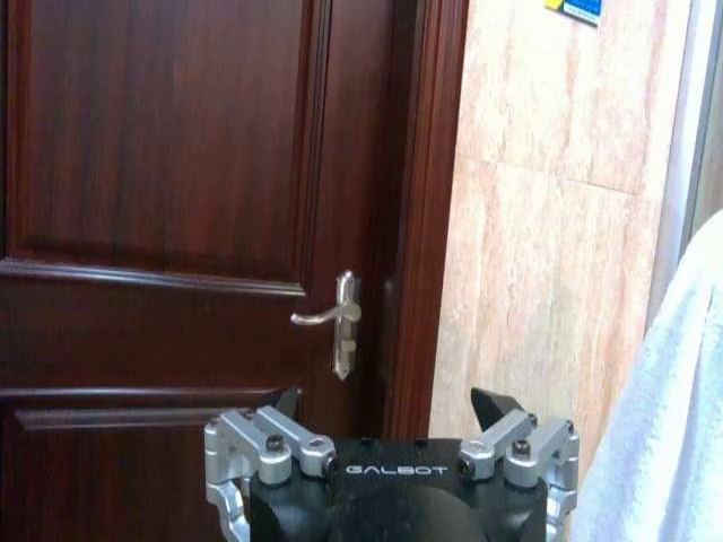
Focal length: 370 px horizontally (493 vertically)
Input: What's the range from the camera to the surface at (469,59)?
Output: 0.59 m
Input: What's the range from the camera to the surface at (234,315)?
Output: 0.60 m
Input: What's the range from the camera to the surface at (384,35)?
Output: 0.64 m
Input: What's the range from the camera to the surface at (107,218)?
Output: 0.53 m
